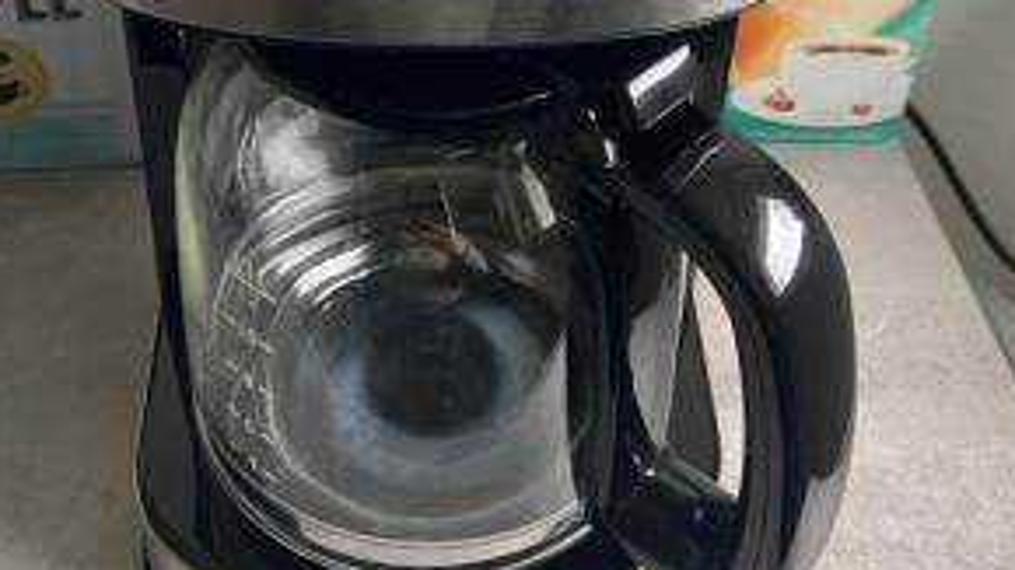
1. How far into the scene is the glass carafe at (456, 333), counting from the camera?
62.3 centimeters.
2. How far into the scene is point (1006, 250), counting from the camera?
93.0 centimeters.
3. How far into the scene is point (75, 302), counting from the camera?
71.6 centimeters.
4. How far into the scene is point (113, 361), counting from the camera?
69.0 centimeters.
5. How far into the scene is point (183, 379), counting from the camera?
63.2 centimeters.
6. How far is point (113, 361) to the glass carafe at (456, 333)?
12.9 centimeters.
